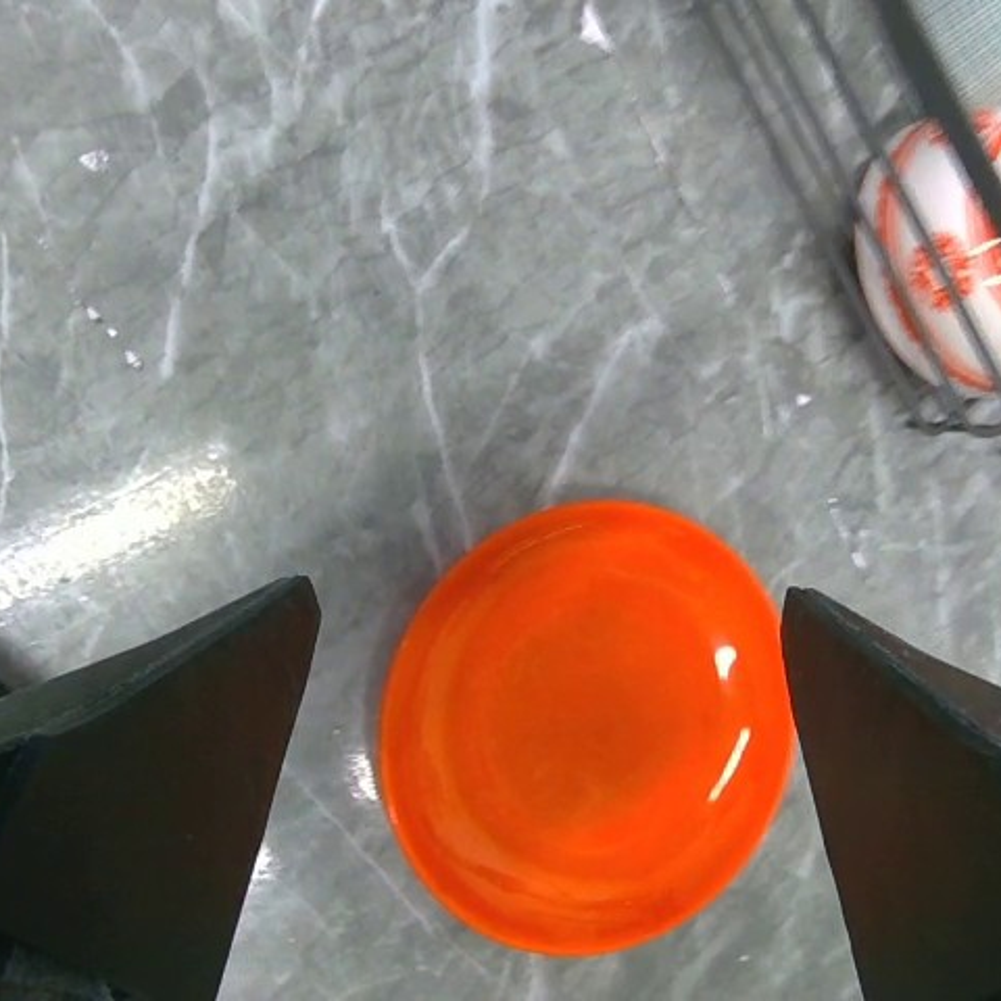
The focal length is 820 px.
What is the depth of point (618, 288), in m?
0.301
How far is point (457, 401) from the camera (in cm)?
27.8
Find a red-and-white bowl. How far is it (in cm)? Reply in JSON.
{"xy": [943, 267], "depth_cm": 27.7}
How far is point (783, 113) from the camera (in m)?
0.330
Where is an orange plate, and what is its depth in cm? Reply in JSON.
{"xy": [582, 720], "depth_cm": 28.3}
